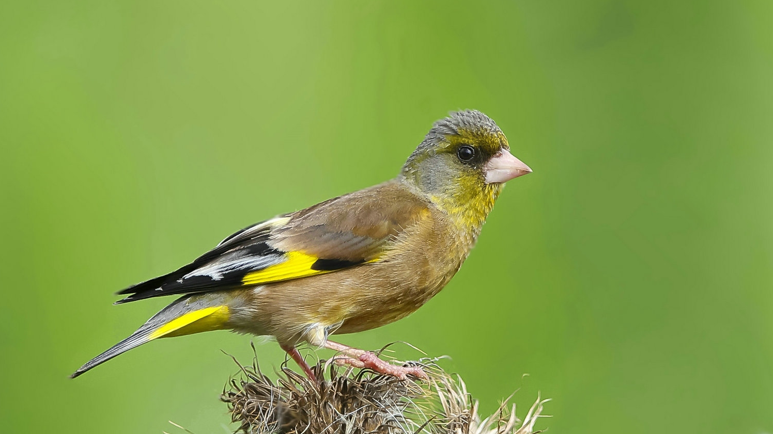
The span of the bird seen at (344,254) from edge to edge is 5.2 centimetres.
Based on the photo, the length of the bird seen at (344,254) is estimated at 13.5 centimetres.
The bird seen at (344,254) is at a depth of 33.7 centimetres.
